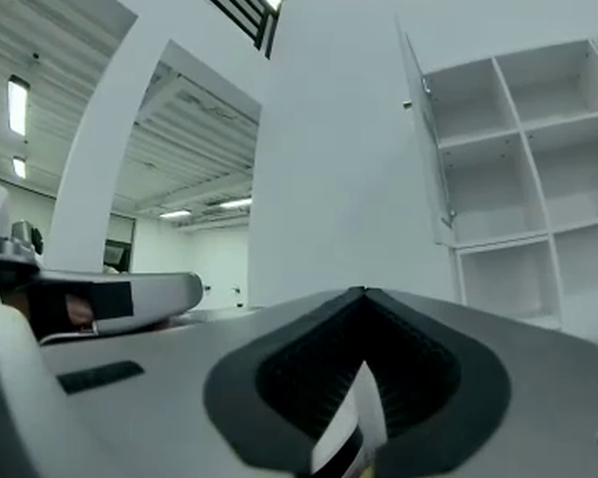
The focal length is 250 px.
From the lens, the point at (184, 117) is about 92.0 inches away.
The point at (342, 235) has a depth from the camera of 46.1 inches.
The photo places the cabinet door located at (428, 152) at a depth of 18.8 inches.
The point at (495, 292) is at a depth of 29.6 inches.
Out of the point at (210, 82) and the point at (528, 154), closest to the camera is the point at (528, 154).
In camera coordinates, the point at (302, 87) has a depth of 57.7 inches.
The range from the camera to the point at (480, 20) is 29.3 inches.
